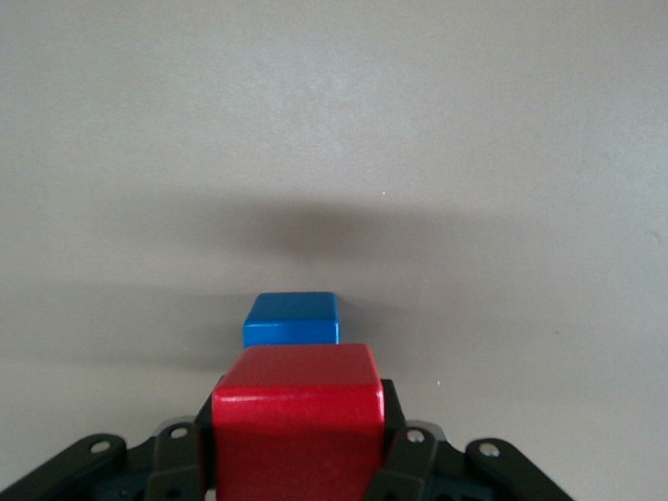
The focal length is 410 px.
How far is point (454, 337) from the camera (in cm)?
26.3
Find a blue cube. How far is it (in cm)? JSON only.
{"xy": [282, 317], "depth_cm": 21.3}
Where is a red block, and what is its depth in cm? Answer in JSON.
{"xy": [300, 420], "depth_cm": 11.3}
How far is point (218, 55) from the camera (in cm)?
22.1
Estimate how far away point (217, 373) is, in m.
0.262
